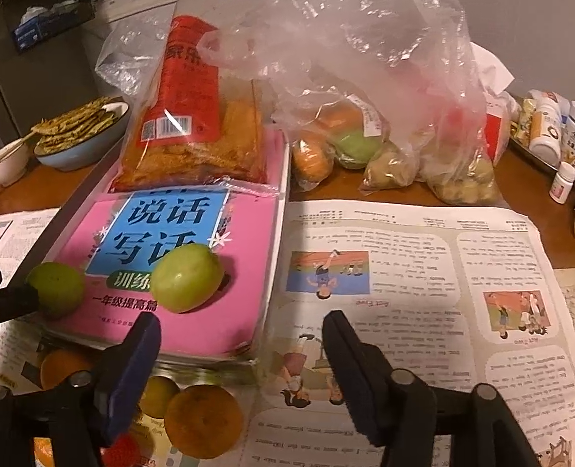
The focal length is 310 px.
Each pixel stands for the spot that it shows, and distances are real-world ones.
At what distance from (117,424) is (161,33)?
1.776 ft

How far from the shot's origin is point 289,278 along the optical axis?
0.228 metres

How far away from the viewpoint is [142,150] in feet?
0.937

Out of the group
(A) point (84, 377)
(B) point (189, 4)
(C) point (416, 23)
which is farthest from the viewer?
(B) point (189, 4)

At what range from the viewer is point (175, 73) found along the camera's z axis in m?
0.273

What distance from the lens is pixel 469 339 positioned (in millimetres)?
178

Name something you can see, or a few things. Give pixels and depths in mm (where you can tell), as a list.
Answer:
- clear plastic bag [373, 86]
- pale green fruit [187, 279]: 178 mm

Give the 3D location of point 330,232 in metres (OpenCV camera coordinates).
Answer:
(0.036, -0.001, 0.258)

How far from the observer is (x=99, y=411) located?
0.187 ft

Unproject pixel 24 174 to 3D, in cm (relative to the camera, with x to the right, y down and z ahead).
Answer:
(-49.1, -11.6, 41.8)

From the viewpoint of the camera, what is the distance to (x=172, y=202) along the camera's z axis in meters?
0.288

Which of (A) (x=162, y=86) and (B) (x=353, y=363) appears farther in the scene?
(A) (x=162, y=86)

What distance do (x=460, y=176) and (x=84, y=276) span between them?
0.353 metres

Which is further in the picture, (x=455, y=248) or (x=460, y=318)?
(x=455, y=248)

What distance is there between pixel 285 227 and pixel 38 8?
3.541 ft

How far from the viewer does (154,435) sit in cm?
14.3

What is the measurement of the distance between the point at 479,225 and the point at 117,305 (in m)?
0.320

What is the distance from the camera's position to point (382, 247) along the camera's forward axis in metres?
0.241
